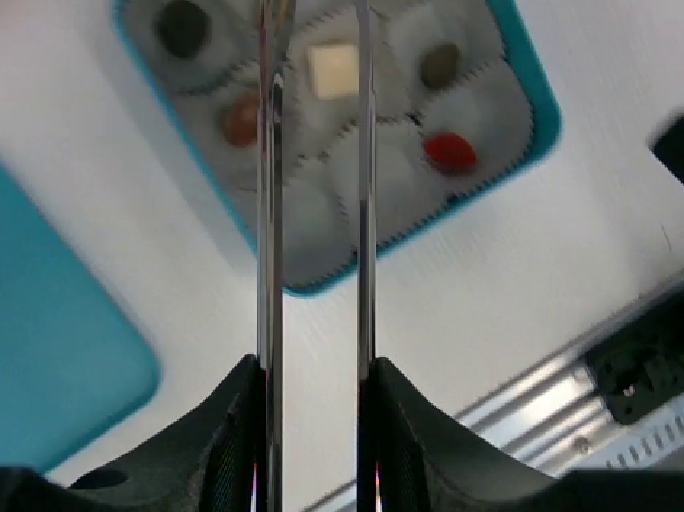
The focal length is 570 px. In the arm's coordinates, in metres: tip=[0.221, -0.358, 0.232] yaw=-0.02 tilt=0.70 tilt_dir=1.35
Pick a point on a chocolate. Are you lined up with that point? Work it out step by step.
Chocolate: at (183, 23)
Spot straight below the gripper: (262, 268)
Offset right in the picture ≈ -0.041 m
Offset up in the picture ≈ 0.135 m
Picture right, in the arm's axes = (cos(yaw), sin(yaw)) = (cos(-0.02), sin(-0.02)) = (1.000, -0.020)
Picture up, in the arm's axes = (-sin(yaw), cos(yaw)) = (0.020, 1.000)
Move = offset right · picture right + offset up · picture up = -0.041 · (1.000, -0.020) + 0.135 · (0.020, 1.000) = (-0.038, 0.136) m
Goal = tip + move = (0.221, -0.358) + (-0.038, 0.136) = (0.183, -0.222) m
Length of the move = √((-0.038)² + 0.136²) = 0.141 m
Lined up (within 0.02 m)? 0.141 ≥ 0.02, so no
